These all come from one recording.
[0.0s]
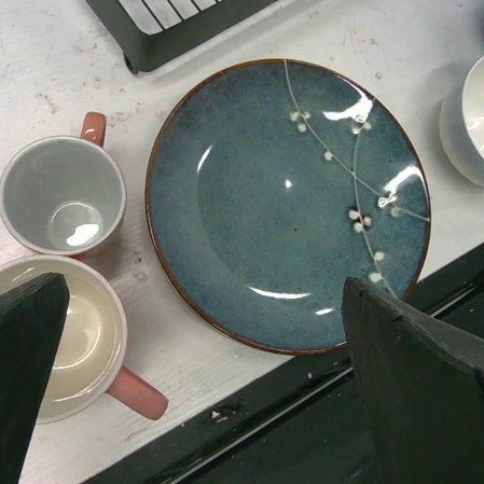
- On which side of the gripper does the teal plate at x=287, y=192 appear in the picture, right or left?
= right
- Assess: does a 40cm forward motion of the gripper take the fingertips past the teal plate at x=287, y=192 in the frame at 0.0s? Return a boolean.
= true
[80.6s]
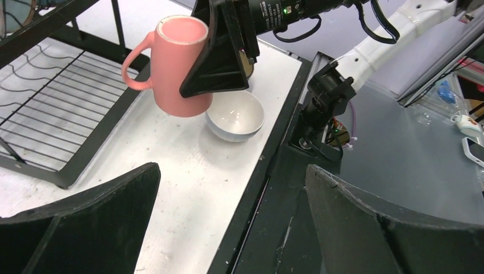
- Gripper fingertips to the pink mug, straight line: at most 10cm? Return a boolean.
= false
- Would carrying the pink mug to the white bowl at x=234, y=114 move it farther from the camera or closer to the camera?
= farther
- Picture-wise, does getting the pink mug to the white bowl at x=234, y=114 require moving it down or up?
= down
